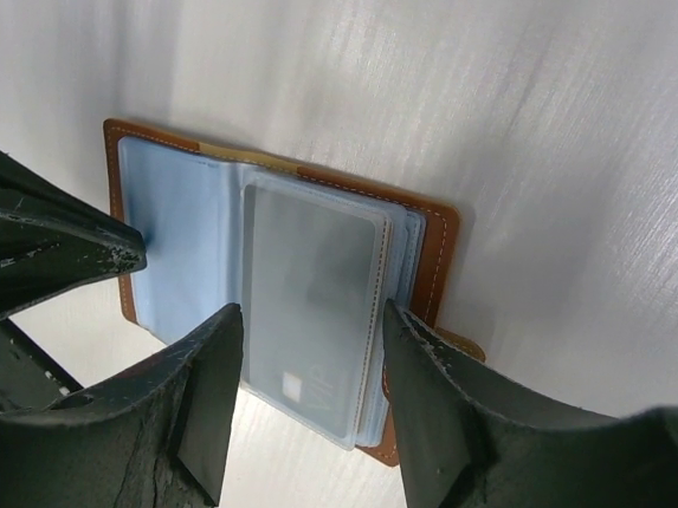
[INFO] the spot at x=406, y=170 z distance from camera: 14.3 centimetres.
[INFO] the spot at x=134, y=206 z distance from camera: 19.9 centimetres.
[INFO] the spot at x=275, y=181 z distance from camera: 15.7 centimetres.
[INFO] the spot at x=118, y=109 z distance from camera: 20.0 centimetres.
